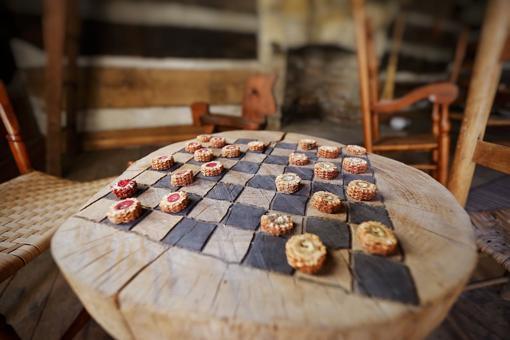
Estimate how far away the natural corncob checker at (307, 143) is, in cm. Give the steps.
Opposite edges: (298, 144), (316, 144)
Real size ≈ 3.0 cm
Apparent size = 316 − 298 = 18 px
Focal length ≈ 330 px
Distance = focal length × real size ÷ apparent size = 330 × 3.0 ÷ 18 = 55.0 cm
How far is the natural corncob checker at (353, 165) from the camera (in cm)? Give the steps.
Opposite edges: (342, 165), (367, 165)
Real size ≈ 3.5 cm
Apparent size = 367 − 342 = 25 px
Distance = focal length × real size ÷ apparent size = 330 × 3.5 ÷ 25 = 46.2 cm
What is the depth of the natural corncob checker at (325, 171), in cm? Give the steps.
Opposite edges: (313, 170), (337, 170)
Real size ≈ 3.2 cm
Apparent size = 337 − 313 = 24 px
Distance = focal length × real size ÷ apparent size = 330 × 3.2 ÷ 24 = 44.0 cm
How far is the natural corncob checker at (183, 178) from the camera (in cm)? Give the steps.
Opposite edges: (170, 179), (193, 177)
Real size ≈ 3.0 cm
Apparent size = √((193 − 170)² + (179 − 177)²) = 23 px
Distance = focal length × real size ÷ apparent size = 330 × 3.0 ÷ 23 = 43.0 cm
